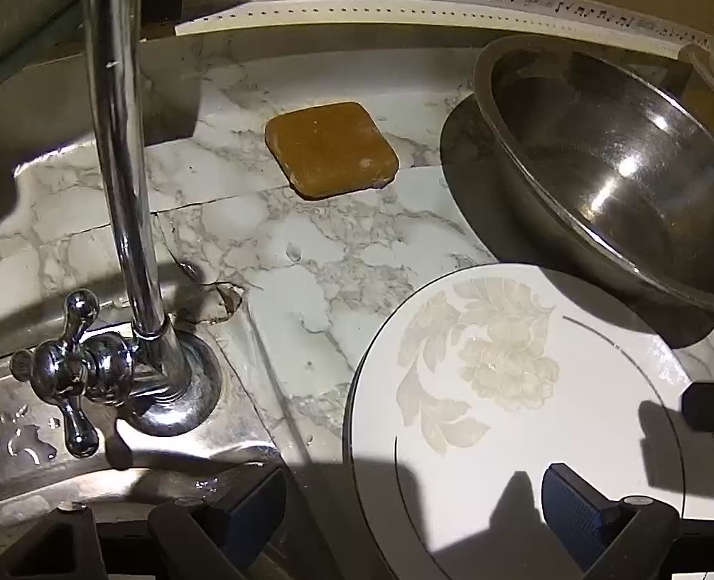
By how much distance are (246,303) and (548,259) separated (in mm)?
136

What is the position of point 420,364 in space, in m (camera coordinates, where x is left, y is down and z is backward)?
(-0.022, 0.026, -0.187)

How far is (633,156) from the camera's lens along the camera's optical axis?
0.968ft

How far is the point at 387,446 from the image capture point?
0.17 m

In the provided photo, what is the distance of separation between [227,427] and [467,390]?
0.09 meters

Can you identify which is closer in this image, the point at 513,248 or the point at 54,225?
the point at 54,225

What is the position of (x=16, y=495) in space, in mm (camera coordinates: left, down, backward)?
(129, 71, -157)

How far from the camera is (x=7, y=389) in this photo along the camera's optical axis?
0.17m

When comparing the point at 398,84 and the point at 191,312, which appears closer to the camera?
the point at 191,312

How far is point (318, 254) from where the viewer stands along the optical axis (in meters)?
0.22

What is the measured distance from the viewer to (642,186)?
0.968 feet

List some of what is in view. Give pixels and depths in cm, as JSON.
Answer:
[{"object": "white plate", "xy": [492, 370], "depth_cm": 19.5}]

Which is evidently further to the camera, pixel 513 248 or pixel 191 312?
pixel 513 248

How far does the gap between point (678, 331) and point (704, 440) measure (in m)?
0.07

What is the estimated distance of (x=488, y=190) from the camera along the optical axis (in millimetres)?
262

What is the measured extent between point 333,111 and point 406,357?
13.0 centimetres

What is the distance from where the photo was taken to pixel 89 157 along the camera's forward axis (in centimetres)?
22.0

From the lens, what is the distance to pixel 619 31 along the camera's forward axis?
317mm
